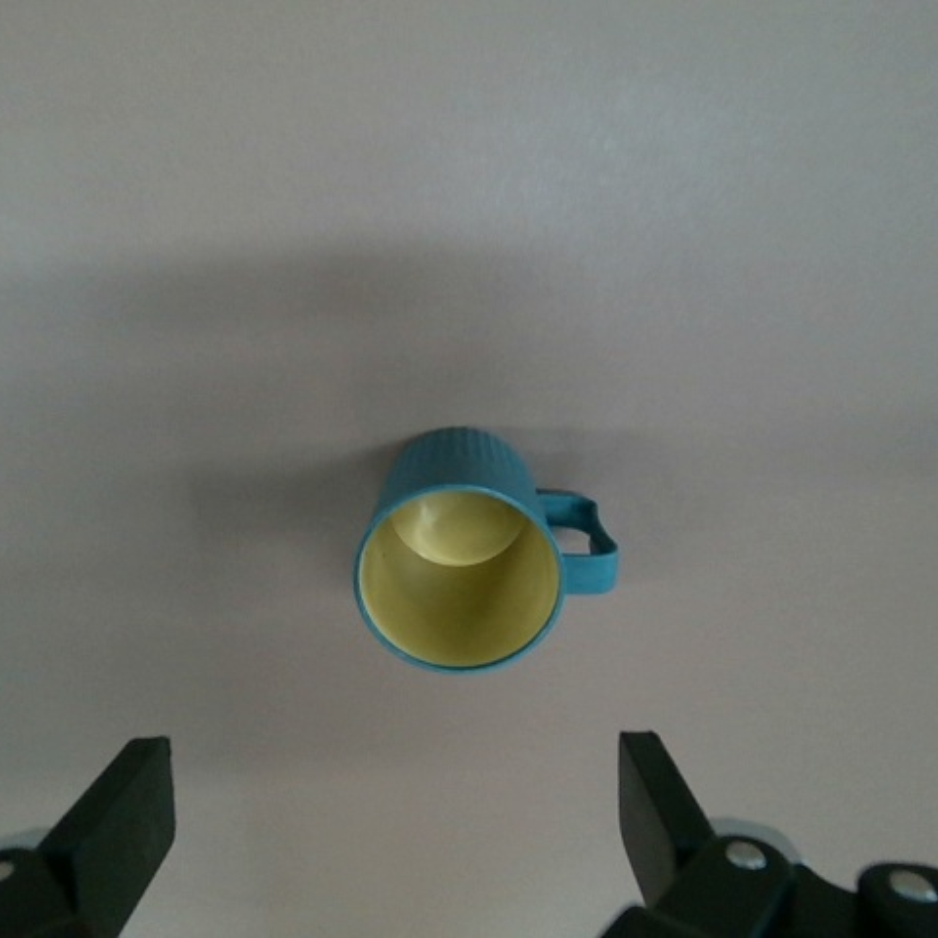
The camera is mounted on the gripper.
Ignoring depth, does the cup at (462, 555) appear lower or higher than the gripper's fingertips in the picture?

higher

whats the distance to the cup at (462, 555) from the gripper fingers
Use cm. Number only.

23.1

